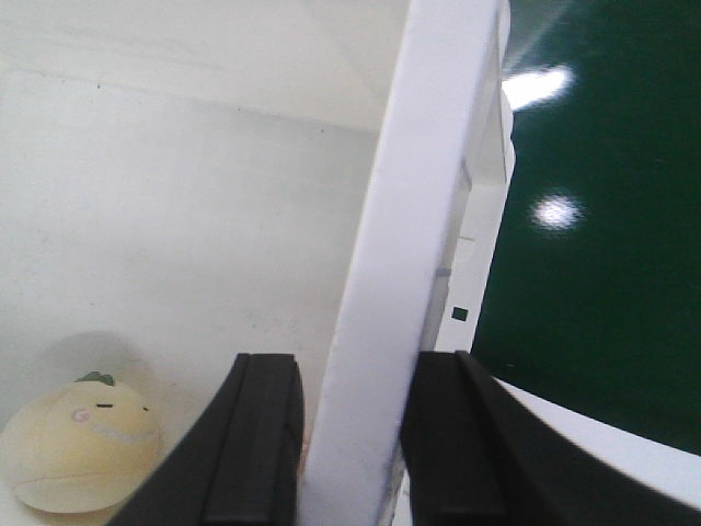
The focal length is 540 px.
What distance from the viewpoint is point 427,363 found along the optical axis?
0.101 meters

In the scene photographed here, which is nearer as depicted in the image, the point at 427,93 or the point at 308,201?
the point at 427,93

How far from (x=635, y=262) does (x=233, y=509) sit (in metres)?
0.363

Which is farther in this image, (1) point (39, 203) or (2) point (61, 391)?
(1) point (39, 203)

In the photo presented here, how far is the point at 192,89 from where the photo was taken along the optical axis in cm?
35.8

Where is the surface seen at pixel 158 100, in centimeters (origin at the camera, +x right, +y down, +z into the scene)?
(-13.4, -10.2, 38.3)

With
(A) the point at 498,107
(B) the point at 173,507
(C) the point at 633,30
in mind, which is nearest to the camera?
(B) the point at 173,507

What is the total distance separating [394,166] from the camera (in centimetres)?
9.6

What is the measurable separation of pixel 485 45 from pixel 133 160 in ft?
1.111

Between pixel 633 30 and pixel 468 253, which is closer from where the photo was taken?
pixel 468 253

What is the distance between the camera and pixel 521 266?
379 mm

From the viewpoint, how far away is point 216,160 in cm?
37.2

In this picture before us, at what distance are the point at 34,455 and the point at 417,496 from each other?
25.4 centimetres

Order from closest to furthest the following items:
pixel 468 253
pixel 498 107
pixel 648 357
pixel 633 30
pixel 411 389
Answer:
pixel 411 389 → pixel 498 107 → pixel 468 253 → pixel 648 357 → pixel 633 30

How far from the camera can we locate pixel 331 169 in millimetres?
353

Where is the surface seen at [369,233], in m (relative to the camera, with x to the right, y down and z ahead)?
(0.003, -0.002, 0.095)

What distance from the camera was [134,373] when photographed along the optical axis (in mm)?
369

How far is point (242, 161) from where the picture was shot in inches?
14.48

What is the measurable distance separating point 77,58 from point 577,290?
1.189ft

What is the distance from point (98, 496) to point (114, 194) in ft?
0.666

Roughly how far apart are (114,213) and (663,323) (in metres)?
0.377

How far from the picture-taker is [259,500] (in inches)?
2.72

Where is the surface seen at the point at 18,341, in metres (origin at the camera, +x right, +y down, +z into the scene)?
(-0.234, 0.068, 0.387)
